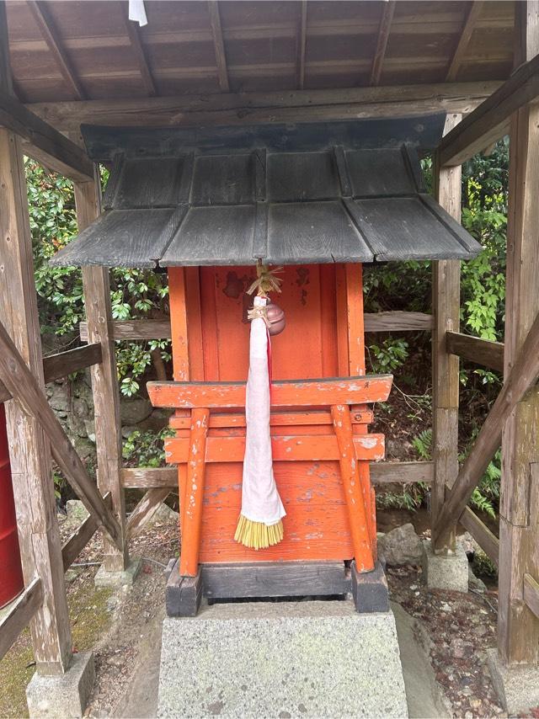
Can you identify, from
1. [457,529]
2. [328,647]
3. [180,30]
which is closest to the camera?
[328,647]

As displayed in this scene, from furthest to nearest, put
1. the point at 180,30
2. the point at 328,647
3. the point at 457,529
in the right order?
the point at 457,529 > the point at 180,30 > the point at 328,647

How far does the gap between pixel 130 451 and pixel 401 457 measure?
2.87 m

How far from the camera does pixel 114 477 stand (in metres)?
3.25

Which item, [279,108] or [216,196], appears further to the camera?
[279,108]

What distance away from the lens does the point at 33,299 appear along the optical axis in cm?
217

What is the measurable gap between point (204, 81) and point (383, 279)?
2.39 metres

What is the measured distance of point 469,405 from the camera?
4.62 metres

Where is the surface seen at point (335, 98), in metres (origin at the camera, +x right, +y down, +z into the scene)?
(0.40, -1.58, 2.68)

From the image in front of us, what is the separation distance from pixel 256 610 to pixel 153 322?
6.28 ft

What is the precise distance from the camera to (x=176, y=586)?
2090 mm

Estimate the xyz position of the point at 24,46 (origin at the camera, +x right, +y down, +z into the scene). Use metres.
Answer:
(-1.34, -1.71, 2.41)

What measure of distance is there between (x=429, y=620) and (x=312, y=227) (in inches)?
102

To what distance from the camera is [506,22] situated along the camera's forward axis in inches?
94.3

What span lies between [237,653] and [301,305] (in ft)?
5.52

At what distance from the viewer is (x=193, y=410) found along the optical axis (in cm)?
208

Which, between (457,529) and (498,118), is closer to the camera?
(498,118)

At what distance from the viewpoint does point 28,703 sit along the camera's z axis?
2219 mm

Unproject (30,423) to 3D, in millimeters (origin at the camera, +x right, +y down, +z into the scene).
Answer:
(-1122, 303, 2078)

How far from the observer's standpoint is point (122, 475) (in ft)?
10.8

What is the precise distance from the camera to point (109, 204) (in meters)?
2.21

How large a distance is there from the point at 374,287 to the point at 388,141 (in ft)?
7.65
